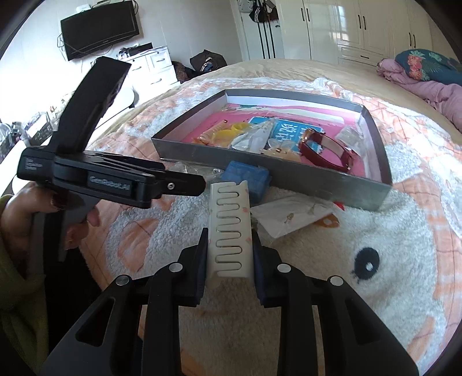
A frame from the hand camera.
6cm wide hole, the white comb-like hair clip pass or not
Yep
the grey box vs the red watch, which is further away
That's the red watch.
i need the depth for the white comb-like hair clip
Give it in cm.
Estimated at 11.1cm.
